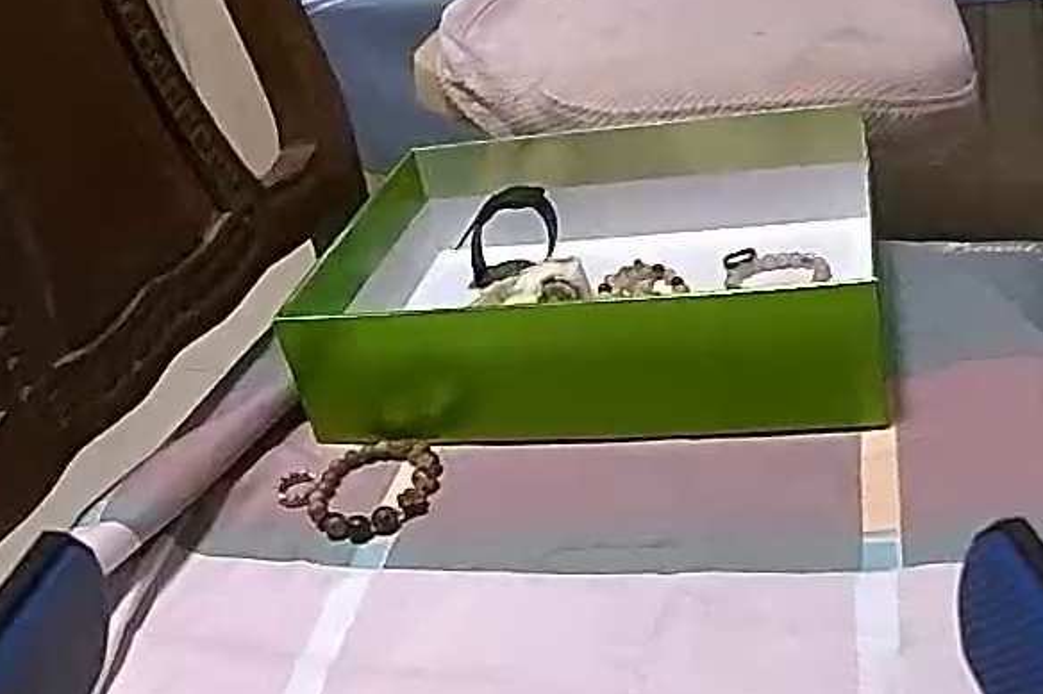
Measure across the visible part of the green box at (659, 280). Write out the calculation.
Actual size: about 30.9 cm
Endpoints: (289, 300), (876, 269)
Size in pixels = sqrt((876 - 289)^2 + (300 - 269)^2) = 588 px
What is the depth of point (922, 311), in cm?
52.2
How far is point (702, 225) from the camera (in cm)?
64.8
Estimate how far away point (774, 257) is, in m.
0.599
